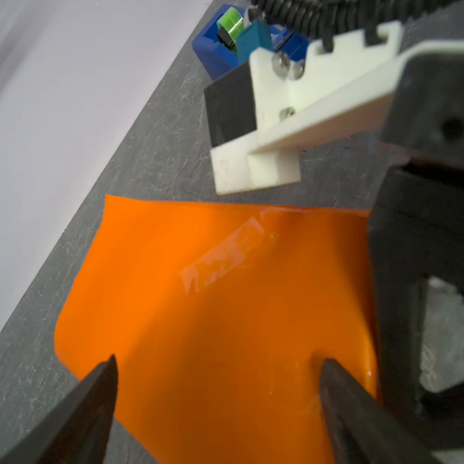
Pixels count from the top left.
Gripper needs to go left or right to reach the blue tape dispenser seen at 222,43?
Right.
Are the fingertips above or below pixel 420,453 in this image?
Above.
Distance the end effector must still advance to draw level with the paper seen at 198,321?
4.1 centimeters.
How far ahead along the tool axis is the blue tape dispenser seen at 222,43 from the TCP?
26.9 centimeters.
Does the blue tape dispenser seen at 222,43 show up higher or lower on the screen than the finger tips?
Higher.
